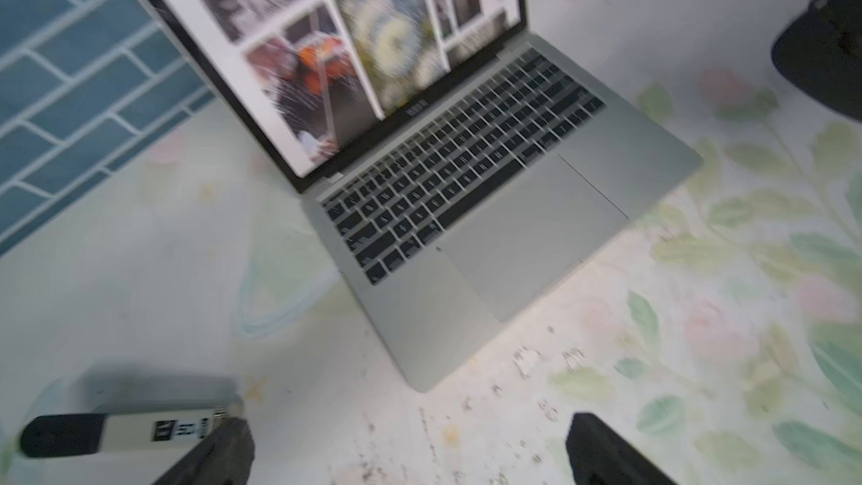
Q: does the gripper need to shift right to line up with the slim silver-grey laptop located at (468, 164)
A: yes
